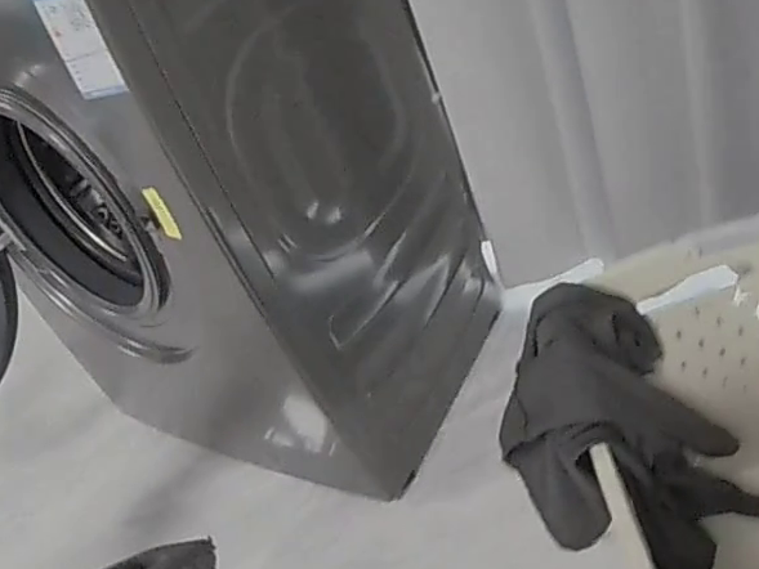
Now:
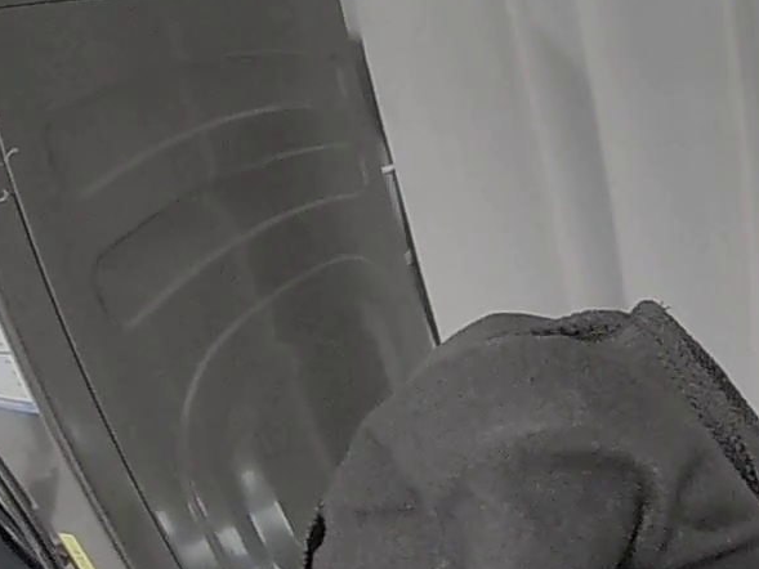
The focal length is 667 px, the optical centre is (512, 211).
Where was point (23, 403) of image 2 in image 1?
[118, 89]
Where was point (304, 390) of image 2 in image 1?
[317, 85]
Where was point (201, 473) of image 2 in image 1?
[246, 150]
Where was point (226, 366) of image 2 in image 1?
[256, 62]
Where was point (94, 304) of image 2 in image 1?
[161, 15]
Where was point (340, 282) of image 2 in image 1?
[340, 4]
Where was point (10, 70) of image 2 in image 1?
out of view
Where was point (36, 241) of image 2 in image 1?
out of view
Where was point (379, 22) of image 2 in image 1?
out of view
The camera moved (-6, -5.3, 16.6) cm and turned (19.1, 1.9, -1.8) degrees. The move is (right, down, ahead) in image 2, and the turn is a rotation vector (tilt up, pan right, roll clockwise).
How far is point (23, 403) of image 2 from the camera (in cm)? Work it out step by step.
In image 1: (118, 89)
Lens distortion: too large to triangulate
Depth by eye ≈ 30.9 cm
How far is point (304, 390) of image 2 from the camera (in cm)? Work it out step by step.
In image 1: (317, 85)
Lens distortion: too large to triangulate
Depth by eye ≈ 50.2 cm
